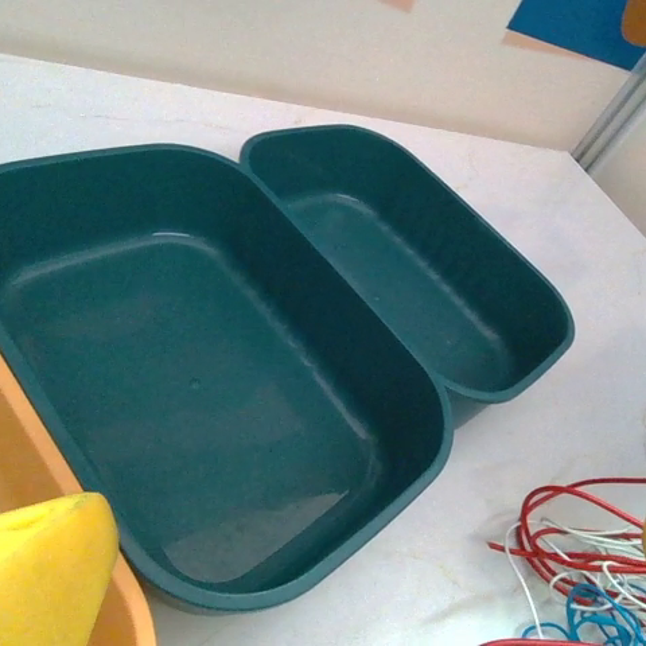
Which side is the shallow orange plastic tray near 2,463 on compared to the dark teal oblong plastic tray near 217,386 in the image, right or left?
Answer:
left
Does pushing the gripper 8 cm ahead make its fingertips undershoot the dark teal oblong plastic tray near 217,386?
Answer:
yes
